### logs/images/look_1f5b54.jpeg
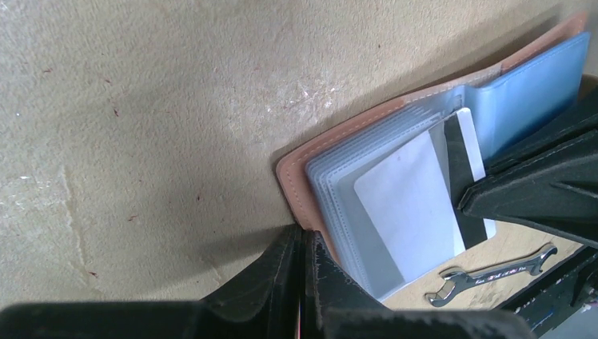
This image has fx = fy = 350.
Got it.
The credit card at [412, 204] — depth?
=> 148mm
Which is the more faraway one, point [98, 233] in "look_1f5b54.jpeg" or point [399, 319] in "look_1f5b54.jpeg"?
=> point [98, 233] in "look_1f5b54.jpeg"
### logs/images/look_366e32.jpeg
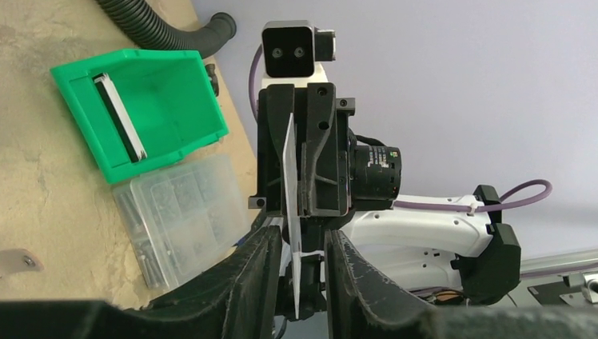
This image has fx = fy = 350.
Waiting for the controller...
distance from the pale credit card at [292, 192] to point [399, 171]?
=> 168mm
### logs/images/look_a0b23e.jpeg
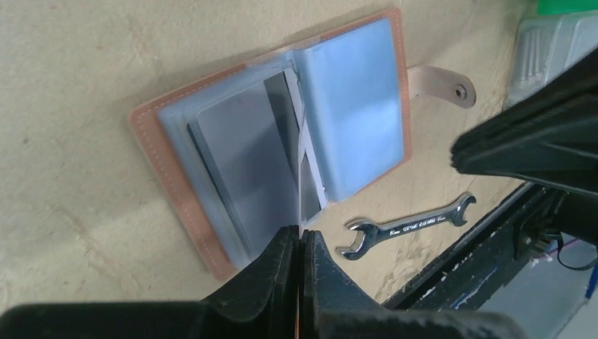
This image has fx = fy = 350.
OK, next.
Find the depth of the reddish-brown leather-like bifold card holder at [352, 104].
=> 195mm
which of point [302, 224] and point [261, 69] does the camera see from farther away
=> point [302, 224]
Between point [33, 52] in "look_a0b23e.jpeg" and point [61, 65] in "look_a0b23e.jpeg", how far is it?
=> 8mm
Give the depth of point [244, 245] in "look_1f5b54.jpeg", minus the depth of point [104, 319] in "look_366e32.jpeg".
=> 106mm
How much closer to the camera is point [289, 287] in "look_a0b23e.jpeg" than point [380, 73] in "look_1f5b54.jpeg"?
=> 42mm
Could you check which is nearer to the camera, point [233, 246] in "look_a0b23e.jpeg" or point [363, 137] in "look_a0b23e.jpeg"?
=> point [233, 246] in "look_a0b23e.jpeg"
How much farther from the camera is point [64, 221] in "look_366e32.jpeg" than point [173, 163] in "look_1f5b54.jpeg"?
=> 225mm
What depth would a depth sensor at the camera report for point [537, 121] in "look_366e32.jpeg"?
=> 656mm
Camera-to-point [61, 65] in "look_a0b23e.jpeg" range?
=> 131mm
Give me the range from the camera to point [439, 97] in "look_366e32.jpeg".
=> 676mm
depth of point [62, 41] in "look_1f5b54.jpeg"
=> 87mm
